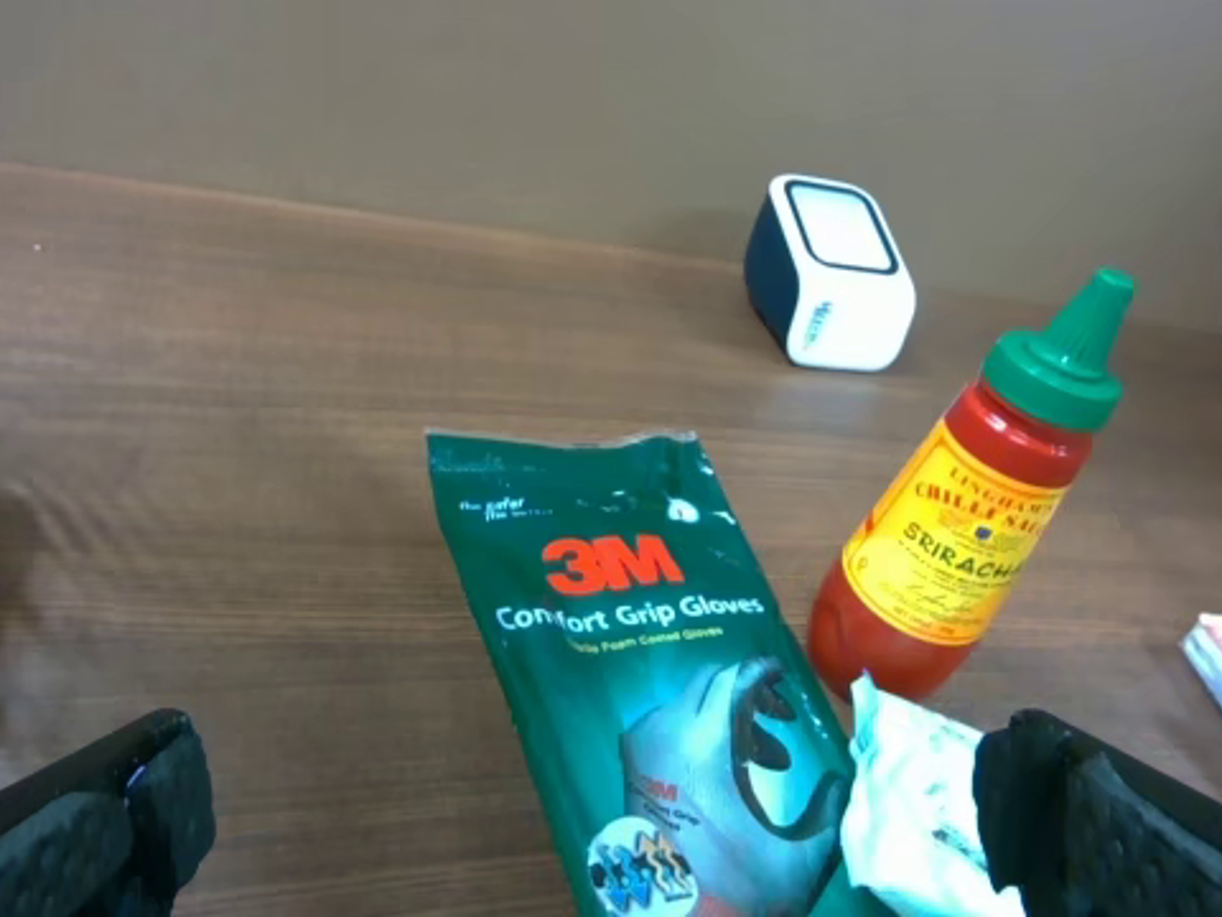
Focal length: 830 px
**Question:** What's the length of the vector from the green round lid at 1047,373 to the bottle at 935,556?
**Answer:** 7.4 cm

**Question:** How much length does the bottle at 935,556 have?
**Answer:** 18.3 cm

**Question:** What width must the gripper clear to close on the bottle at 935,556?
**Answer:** 4.8 cm

